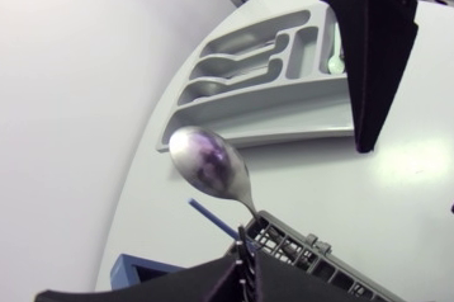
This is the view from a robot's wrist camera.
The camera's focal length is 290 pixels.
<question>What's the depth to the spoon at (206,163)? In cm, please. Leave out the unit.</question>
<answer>17.9</answer>
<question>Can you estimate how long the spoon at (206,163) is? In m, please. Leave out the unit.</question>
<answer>0.069</answer>
